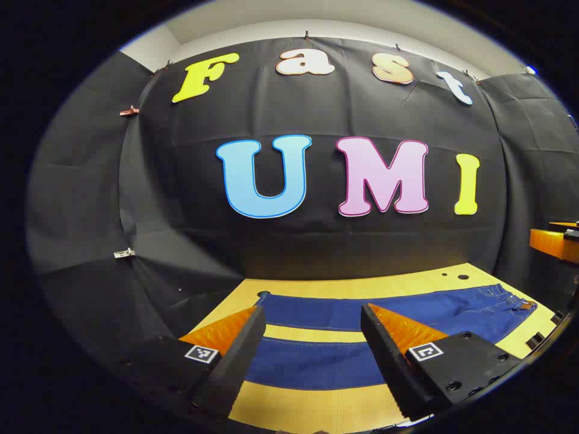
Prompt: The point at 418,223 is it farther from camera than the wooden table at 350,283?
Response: No

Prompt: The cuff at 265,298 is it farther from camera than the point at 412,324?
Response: Yes

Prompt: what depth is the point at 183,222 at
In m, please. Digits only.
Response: 0.722

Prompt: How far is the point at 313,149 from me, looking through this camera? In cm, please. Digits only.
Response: 60.2

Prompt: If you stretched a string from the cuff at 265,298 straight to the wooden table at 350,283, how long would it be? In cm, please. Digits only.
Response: 34.3

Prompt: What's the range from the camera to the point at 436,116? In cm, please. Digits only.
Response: 49.3

